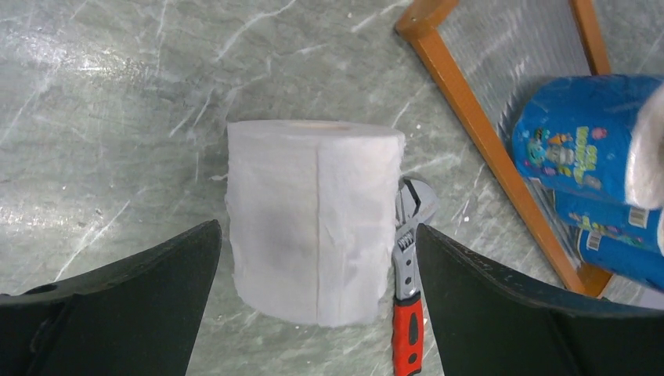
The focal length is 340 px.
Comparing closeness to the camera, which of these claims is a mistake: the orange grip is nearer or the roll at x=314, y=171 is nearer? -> the orange grip is nearer
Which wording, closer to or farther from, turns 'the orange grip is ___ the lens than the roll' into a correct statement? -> farther from
